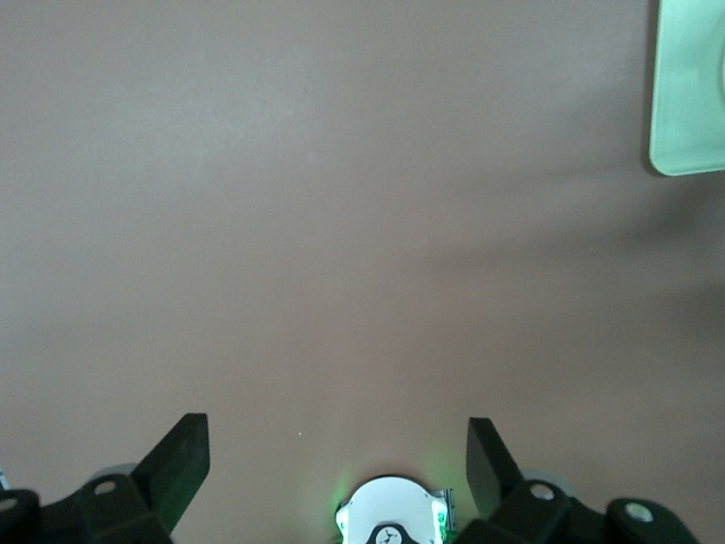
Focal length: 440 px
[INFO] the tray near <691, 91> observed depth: 55 cm
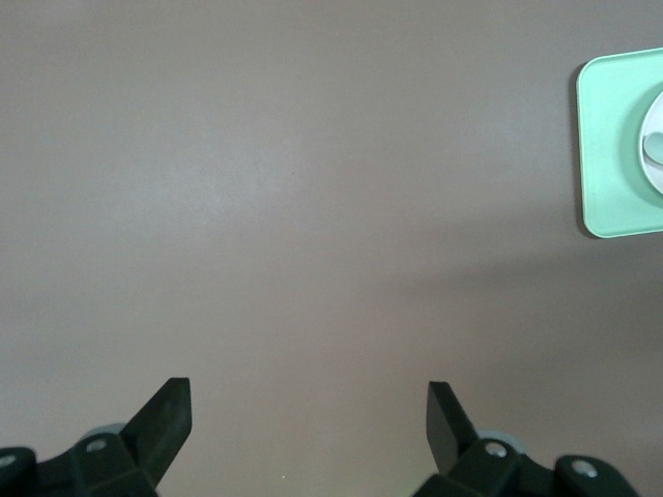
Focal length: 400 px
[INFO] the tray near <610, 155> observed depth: 60 cm
